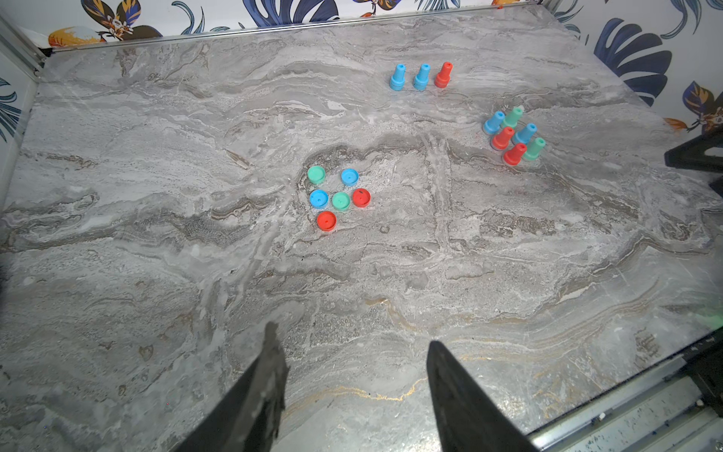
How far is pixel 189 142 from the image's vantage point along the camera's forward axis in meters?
0.391

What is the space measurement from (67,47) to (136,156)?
0.315 metres

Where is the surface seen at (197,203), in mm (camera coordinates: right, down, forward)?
(-217, -12, 348)

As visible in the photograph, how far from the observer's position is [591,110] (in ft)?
1.640

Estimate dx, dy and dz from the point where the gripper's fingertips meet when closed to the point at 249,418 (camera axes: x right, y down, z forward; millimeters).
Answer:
(-26, -2, -32)

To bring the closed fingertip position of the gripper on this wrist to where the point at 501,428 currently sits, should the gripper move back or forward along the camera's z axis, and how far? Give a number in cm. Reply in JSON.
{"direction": "back", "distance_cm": 3.5}

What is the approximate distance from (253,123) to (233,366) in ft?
1.075

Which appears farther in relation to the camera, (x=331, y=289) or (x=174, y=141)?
(x=174, y=141)

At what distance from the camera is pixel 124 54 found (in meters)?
0.463

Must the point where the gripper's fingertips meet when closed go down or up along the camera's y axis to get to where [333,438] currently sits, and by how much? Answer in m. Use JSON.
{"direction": "down", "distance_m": 0.160}

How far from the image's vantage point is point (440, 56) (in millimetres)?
538

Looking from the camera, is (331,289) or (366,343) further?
(331,289)

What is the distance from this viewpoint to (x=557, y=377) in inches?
11.53

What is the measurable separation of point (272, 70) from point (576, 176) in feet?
1.847

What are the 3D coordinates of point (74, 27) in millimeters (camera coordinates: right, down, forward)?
(-515, -317, 462)

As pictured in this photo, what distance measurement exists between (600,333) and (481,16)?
668mm

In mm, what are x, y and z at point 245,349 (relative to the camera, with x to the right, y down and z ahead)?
(-121, 141, 278)

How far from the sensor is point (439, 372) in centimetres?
8.6

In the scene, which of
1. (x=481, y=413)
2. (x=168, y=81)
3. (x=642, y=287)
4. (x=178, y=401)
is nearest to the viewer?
(x=481, y=413)

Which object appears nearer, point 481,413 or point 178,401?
point 481,413

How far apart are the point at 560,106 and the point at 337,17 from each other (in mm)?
508

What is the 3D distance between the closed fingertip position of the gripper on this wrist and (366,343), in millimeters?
216

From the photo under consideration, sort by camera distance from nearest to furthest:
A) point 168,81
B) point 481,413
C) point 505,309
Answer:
point 481,413 → point 505,309 → point 168,81

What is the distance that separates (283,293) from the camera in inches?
12.07

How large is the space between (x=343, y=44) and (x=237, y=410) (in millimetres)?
599

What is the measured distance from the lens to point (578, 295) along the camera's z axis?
336 millimetres

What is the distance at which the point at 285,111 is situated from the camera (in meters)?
0.434
